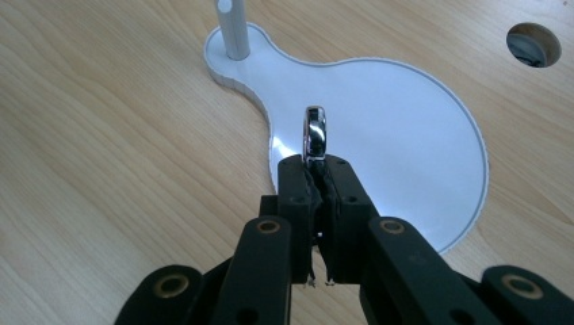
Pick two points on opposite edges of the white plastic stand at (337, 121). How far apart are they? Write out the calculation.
True size: about 23.5 cm
Opposite edges: (210, 69), (487, 184)
Size in pixels = sqrt((487 - 210)^2 + (184 - 69)^2) = 300 px
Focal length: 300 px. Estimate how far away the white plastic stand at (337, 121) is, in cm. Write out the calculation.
Depth = focal length * true size / size in pixels = 300 * 23.5 / 300 = 23.5 cm
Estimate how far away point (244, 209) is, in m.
0.226
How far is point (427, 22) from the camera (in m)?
0.277
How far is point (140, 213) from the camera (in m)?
0.224
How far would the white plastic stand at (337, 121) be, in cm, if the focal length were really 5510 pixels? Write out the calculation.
Depth = focal length * true size / size in pixels = 5510 * 23.5 / 300 = 431.6 cm
